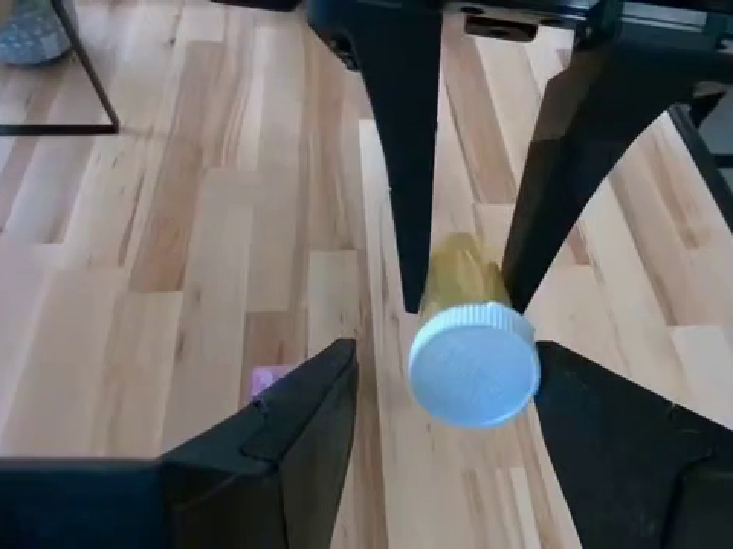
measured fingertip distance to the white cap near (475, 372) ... 0.011 meters
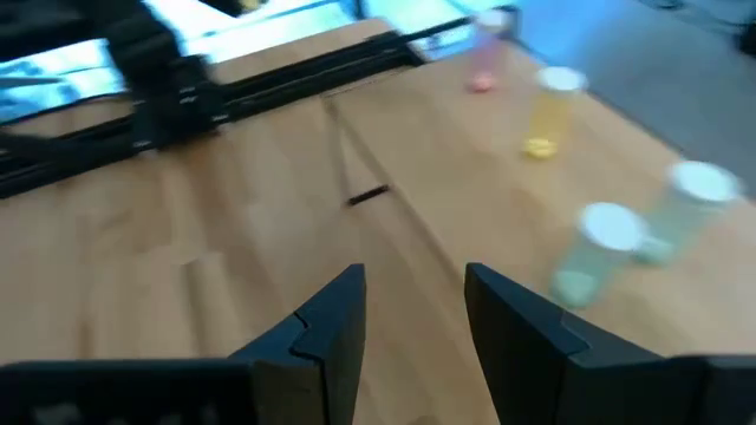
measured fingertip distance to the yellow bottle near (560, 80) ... 0.190 meters
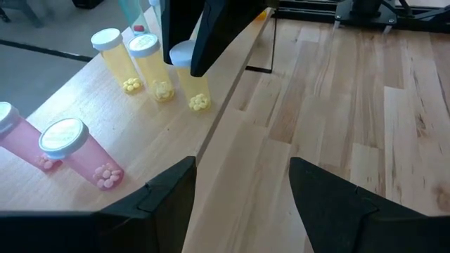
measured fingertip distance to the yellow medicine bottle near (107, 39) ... 0.179 meters
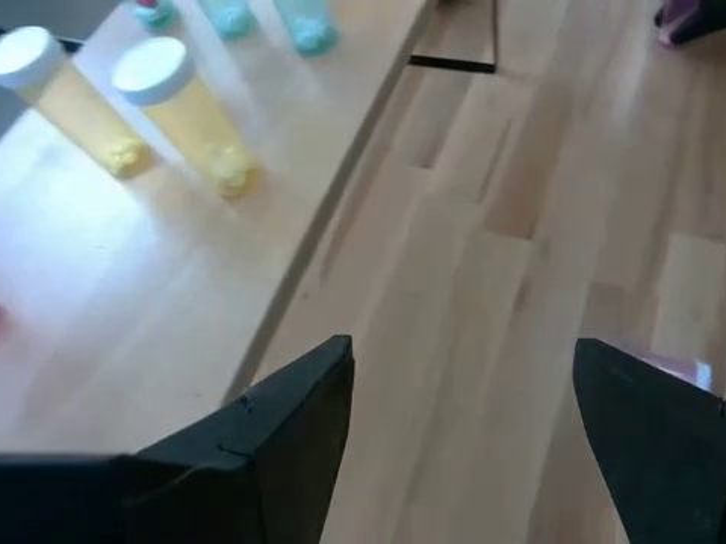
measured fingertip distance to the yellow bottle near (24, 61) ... 0.201 meters
